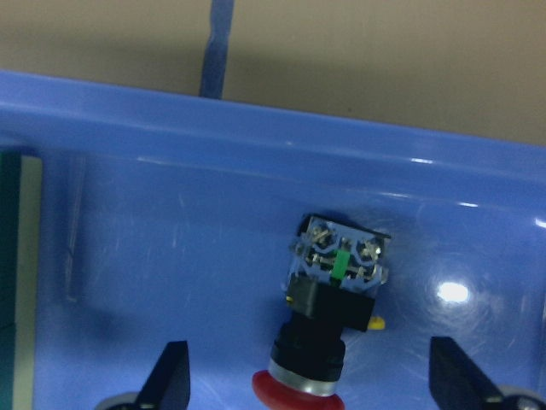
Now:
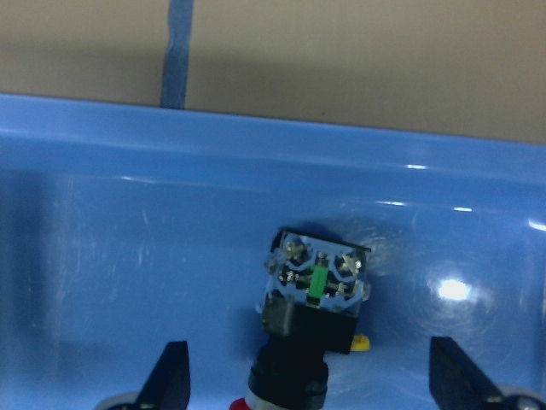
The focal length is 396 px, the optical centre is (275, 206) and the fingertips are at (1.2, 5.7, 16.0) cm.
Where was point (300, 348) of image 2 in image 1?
[322, 324]
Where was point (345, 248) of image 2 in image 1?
[367, 235]
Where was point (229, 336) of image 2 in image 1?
[254, 313]
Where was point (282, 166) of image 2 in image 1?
[312, 157]
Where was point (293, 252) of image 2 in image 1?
[318, 236]
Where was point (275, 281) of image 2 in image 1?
[301, 262]
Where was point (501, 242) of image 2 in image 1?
[509, 238]
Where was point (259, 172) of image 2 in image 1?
[290, 162]
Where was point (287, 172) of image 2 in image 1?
[315, 162]
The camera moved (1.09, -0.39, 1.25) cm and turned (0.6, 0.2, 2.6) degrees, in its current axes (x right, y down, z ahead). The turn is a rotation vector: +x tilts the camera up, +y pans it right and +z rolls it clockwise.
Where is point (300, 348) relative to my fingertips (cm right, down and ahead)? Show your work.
Same point in image 1: (322, 324)
Lens distortion: small
With the camera's turn undone = (322, 324) rotated by (-0.6, -0.2, -2.6) degrees = (326, 326)
Shift in x = 326 - 300 = 26 px
Pixels from centre = 326 - 275 = 51 px
Depth = (focal length × move right - pixels from centre × move ahead) / shift = (396 × 1.09 - 51 × 1.25) / 26 = (431.64 - 63.75) / 26 = 367.89 / 26 = 14.1 cm
Right of the camera = (x - centre x) × depth / focal length = (300 - 275) × 14.1 / 396 = 0.9 cm
Down from the camera = (y - centre y) × depth / focal length = (348 - 206) × 14.1 / 396 = 5.1 cm
Offset = (right, down, depth) - fingertips = (0.9, 5.1, 14.1) - (1.2, 5.7, 16.0) = (-0.3, -0.6, -1.9) cm
Is that point where the fingertips would close? yes
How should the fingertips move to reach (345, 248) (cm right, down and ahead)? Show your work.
Same point in image 1: (367, 235)
Lens distortion: small
With the camera's turn undone = (367, 235) rotated by (-0.6, -0.2, -2.6) degrees = (367, 235)
Shift in x = 367 - 345 = 22 px
Pixels from centre = 367 - 275 = 92 px
Depth = (focal length × move right - pixels from centre × move ahead) / shift = (396 × 1.09 - 92 × 1.25) / 22 = (431.64 - 115) / 22 = 316.64 / 22 = 14.4 cm
Right of the camera = (x - centre x) × depth / focal length = (345 - 275) × 14.4 / 396 = 2.5 cm
Down from the camera = (y - centre y) × depth / focal length = (248 - 206) × 14.4 / 396 = 1.5 cm
Offset = (right, down, depth) - fingertips = (2.5, 1.5, 14.4) - (1.2, 5.7, 16.0) = (1.3, -4.2, -1.6) cm
Is that point where the fingertips would close? no
